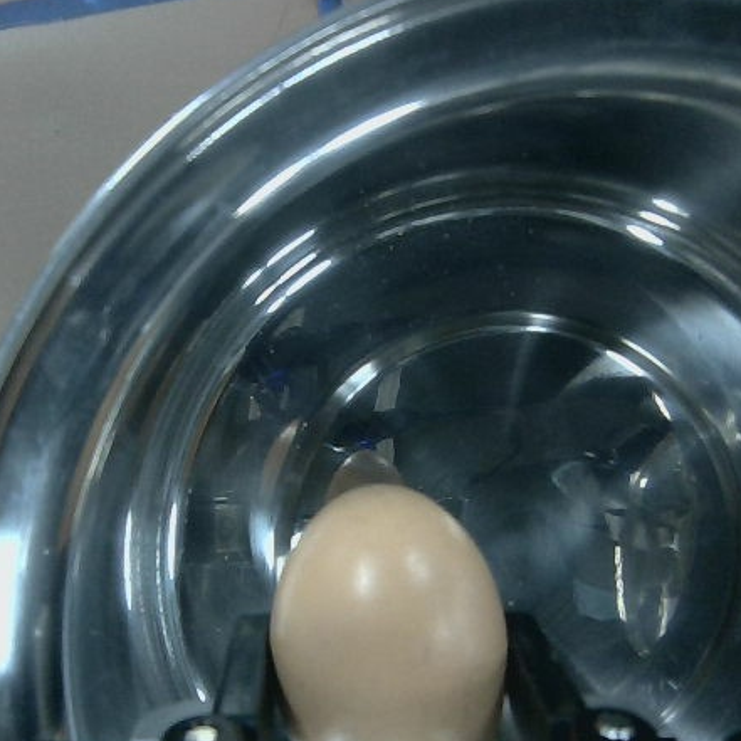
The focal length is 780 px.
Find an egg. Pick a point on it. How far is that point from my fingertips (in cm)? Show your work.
Where the fingertips would meet: at (382, 663), depth ≈ 16.0 cm
Egg: at (387, 620), depth ≈ 13.6 cm
Forward = object depth − fingertip depth = 13.6 − 16.0 = -2.4 cm
Right of the fingertips ≈ -0.1 cm
Down from the fingertips ≈ -1.6 cm
Total distance = √(forward² + right² + down²) = √((-2.4)² + (-0.1)² + (-1.6)²) = 2.9 cm
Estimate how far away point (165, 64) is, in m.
0.258
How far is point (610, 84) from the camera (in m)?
0.147
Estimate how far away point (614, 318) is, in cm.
21.4
